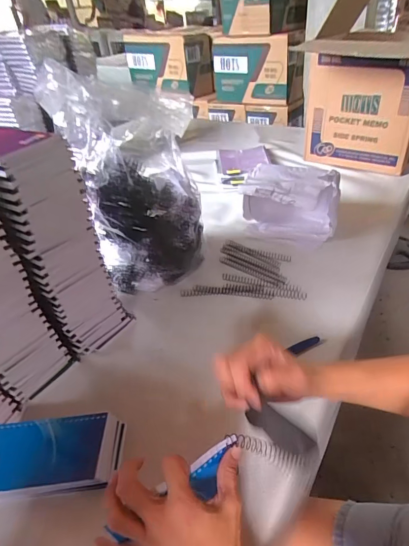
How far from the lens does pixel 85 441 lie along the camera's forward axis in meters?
0.38

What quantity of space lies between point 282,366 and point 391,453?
104.6 cm

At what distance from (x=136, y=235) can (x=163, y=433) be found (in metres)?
0.30

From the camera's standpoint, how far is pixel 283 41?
183.1 cm

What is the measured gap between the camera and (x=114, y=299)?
0.56 m

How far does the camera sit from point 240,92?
202.6 cm

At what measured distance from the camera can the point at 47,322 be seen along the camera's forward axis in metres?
0.49

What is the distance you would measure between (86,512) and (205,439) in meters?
0.14

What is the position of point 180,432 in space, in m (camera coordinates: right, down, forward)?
(-0.030, 0.201, 0.420)

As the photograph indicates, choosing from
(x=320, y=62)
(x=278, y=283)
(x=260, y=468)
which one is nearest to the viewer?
(x=260, y=468)

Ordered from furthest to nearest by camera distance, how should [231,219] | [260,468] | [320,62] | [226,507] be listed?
[320,62], [231,219], [260,468], [226,507]

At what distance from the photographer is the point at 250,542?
0.30m

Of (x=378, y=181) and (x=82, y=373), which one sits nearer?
(x=82, y=373)

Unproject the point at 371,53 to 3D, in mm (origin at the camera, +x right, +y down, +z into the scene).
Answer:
(353, -447, 780)

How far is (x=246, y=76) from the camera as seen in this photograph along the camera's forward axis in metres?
1.95

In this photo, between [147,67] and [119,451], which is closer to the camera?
[119,451]

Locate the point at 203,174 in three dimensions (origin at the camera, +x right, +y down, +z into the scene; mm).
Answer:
(7, -269, 1083)

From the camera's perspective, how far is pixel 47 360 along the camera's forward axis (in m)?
0.50

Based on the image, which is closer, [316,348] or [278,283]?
[316,348]

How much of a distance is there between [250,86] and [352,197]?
117.2cm

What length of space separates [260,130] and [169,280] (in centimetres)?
95.5

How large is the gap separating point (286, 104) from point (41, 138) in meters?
1.77

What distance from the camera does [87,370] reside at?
52.2 cm
